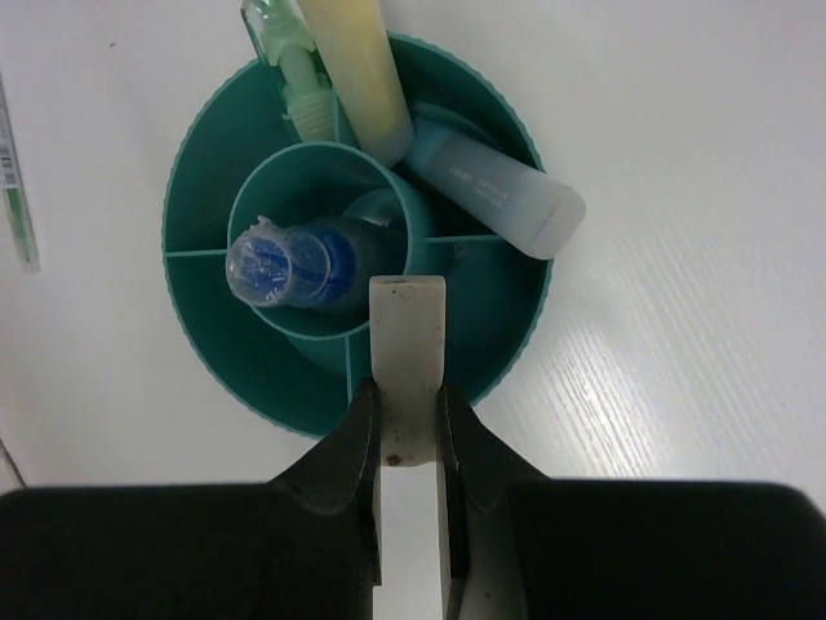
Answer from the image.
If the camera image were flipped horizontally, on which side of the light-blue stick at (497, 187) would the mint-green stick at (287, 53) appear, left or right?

right

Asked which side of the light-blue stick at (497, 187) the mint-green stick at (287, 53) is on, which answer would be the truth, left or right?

left

